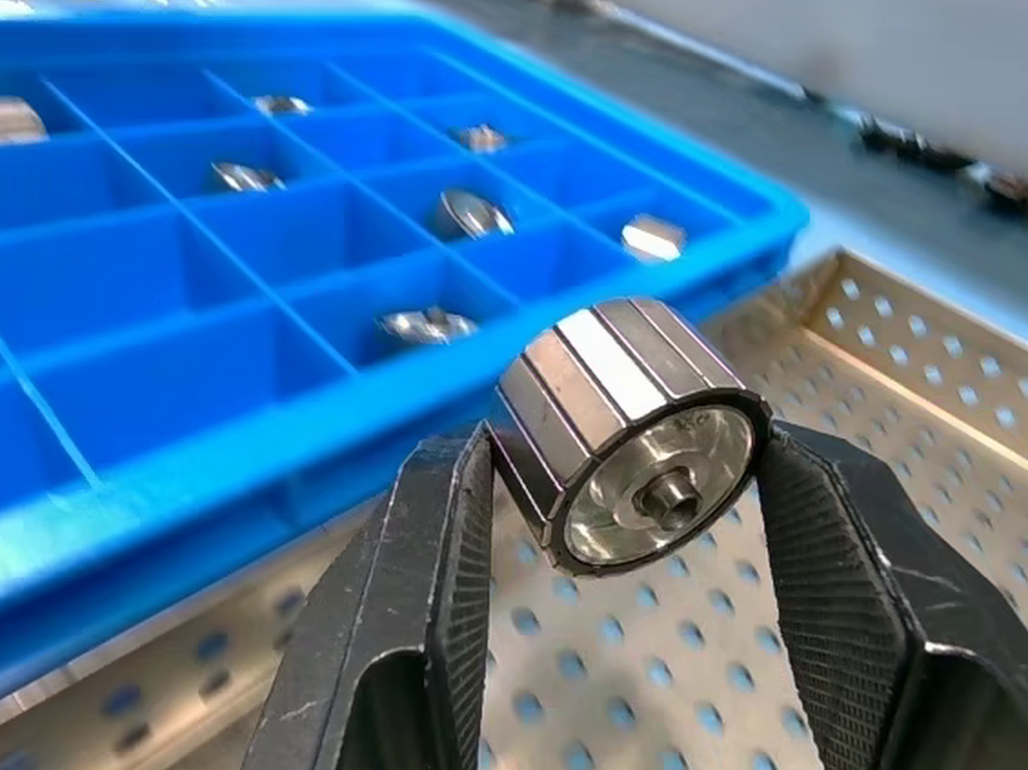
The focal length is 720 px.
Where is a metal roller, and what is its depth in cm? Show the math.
Pixel: (630, 435)
Opposite edges: (529, 526), (707, 348)
Size in the image = √((707 - 529)² + (526 - 348)²) = 252 px
Actual size ≈ 3.2 cm
Distance from the camera = focal length · actual size / size in the image = 720 · 3.2 / 252 = 9.1 cm
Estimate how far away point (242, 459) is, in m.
0.115
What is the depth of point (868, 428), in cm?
25.3
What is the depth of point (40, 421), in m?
0.137
